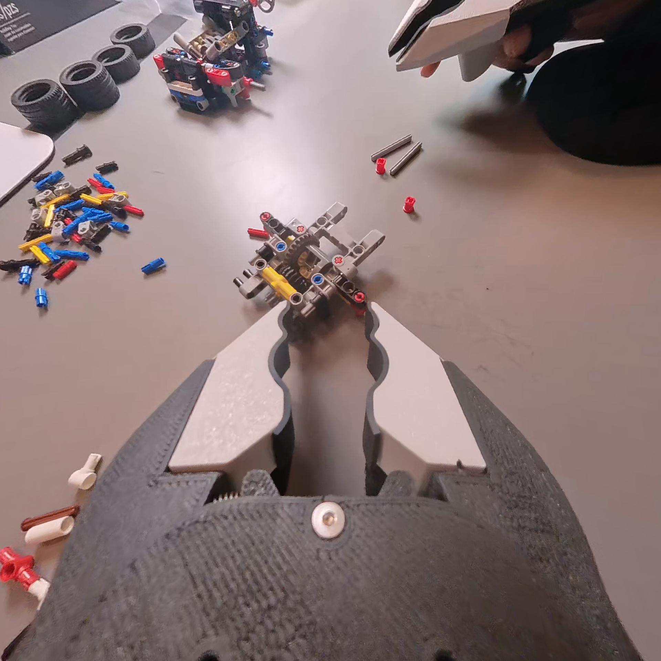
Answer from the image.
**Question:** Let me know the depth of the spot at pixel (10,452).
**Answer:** Estimated at 15.3 cm.

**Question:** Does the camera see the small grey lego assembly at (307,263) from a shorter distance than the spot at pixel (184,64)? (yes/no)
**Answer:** Yes.

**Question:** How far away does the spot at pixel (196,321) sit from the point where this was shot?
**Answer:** About 17.8 cm from the camera.

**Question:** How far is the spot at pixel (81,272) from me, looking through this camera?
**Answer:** The spot at pixel (81,272) sits about 19.9 cm away.

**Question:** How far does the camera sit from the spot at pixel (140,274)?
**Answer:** That's 19.5 cm.

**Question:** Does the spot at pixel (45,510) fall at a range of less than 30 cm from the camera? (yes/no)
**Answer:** Yes.

